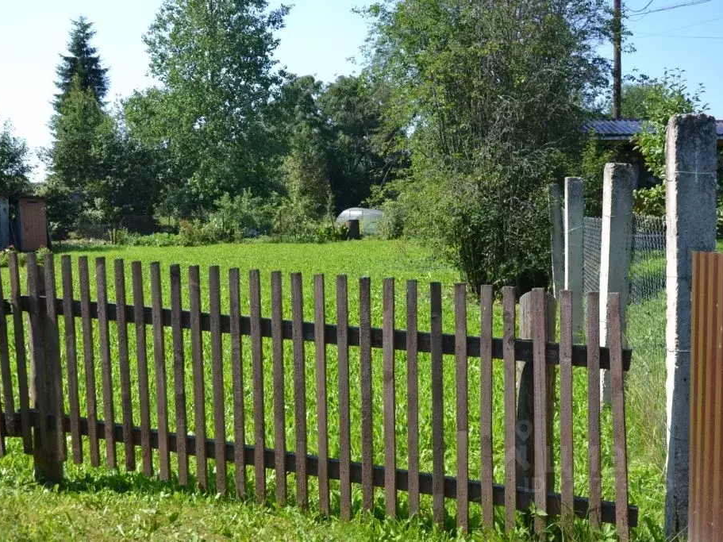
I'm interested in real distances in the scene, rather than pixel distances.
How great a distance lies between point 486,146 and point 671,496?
9.55m

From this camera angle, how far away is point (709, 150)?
352 cm

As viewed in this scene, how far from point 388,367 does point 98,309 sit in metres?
1.86

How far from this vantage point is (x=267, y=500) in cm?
439

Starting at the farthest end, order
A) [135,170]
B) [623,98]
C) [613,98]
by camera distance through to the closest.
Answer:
1. [623,98]
2. [135,170]
3. [613,98]

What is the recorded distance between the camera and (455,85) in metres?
13.4

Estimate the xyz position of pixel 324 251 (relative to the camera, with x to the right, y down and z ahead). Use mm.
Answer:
(-1229, -652, 25323)

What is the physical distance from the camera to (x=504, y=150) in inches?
495

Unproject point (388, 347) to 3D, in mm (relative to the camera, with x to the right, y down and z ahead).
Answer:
(134, 380, 3844)

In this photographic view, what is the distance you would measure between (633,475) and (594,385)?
1.55 metres

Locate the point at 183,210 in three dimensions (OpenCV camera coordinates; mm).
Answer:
(-9425, -3197, 40644)

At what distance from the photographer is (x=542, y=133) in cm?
1339

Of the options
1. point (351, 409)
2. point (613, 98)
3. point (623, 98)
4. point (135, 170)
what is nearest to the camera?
point (351, 409)

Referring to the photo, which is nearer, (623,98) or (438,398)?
(438,398)

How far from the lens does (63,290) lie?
4590mm

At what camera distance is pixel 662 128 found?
11886mm

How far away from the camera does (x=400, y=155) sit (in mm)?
15177

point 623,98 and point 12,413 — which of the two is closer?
point 12,413

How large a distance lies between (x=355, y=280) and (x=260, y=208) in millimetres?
19824

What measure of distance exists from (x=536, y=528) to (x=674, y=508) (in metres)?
0.63

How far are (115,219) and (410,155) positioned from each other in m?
25.8

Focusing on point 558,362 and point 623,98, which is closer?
point 558,362

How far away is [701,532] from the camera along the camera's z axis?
3322 millimetres
